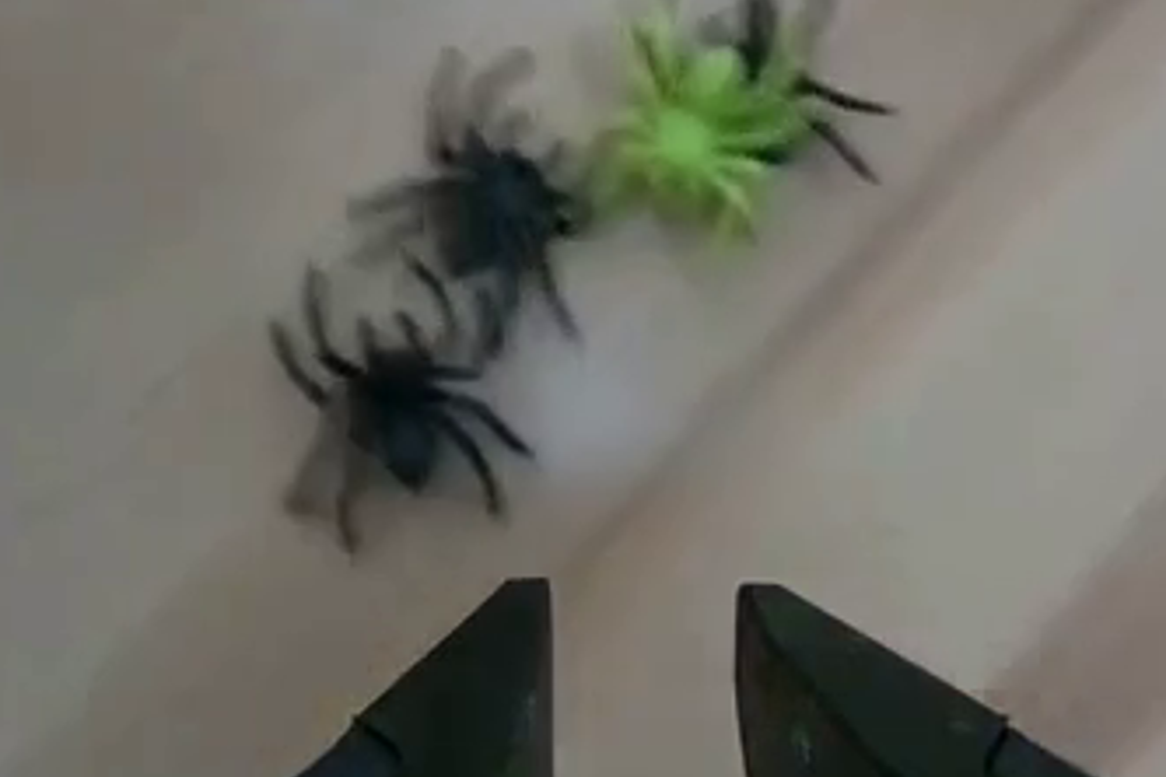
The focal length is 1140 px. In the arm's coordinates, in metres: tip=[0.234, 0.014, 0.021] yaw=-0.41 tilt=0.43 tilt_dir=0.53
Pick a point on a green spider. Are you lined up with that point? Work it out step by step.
Green spider: at (712, 124)
Spot straight below the gripper: (566, 588)
Offset right in the image ≈ 0.017 m
Offset up in the image ≈ 0.056 m
Image right, in the arm's axes = (cos(yaw), sin(yaw)) = (cos(-0.41), sin(-0.41)) = (0.917, -0.399)
Image up, in the arm's axes = (-sin(yaw), cos(yaw)) = (0.399, 0.917)
Move = offset right * image right + offset up * image up = 0.017 * (0.917, -0.399) + 0.056 * (0.399, 0.917) = (0.038, 0.045) m
Goal = tip + move = (0.234, 0.014) + (0.038, 0.045) = (0.272, 0.059) m
Distance to move = sqrt(0.038^2 + 0.045^2) = 0.059 m
Lined up (within 0.02 m)? 0.059 >= 0.02, so no
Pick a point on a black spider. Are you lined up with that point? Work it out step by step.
Black spider: at (400, 418)
Spot straight below the gripper: (566, 588)
Offset right in the image ≈ -0.020 m
Offset up in the image ≈ 0.021 m
Image right, in the arm's axes = (cos(yaw), sin(yaw)) = (cos(-0.41), sin(-0.41)) = (0.917, -0.399)
Image up, in the arm's axes = (-sin(yaw), cos(yaw)) = (0.399, 0.917)
Move = offset right * image right + offset up * image up = -0.020 * (0.917, -0.399) + 0.021 * (0.399, 0.917) = (-0.010, 0.027) m
Goal = tip + move = (0.234, 0.014) + (-0.010, 0.027) = (0.224, 0.041) m
Distance to move = sqrt((-0.010)^2 + 0.027^2) = 0.029 m
Lined up (within 0.02 m)? 0.029 >= 0.02, so no
